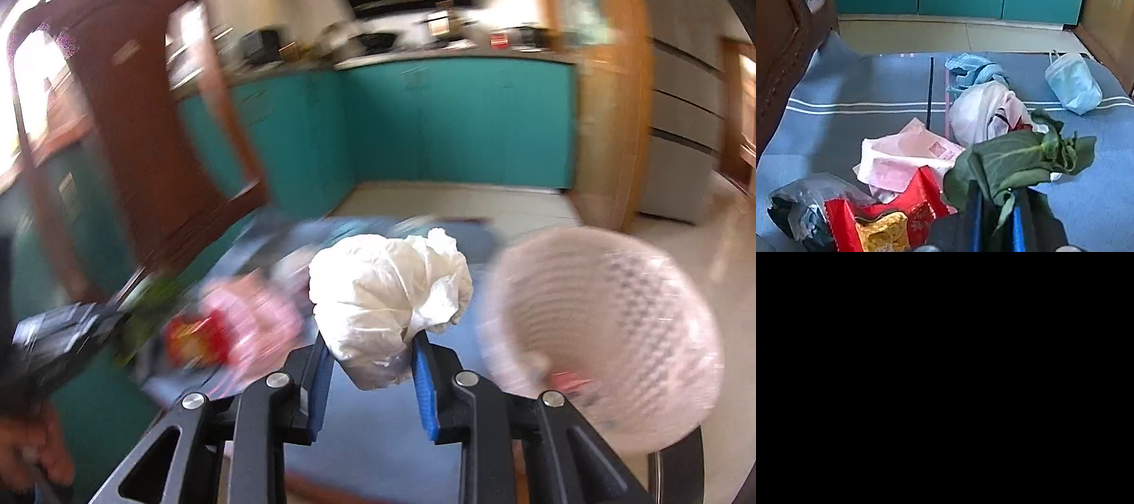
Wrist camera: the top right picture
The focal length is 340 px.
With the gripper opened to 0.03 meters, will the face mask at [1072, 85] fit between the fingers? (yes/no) No.
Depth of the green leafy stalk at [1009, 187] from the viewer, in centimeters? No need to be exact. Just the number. 11
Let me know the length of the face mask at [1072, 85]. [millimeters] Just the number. 71
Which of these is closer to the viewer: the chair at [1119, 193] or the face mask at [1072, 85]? chair
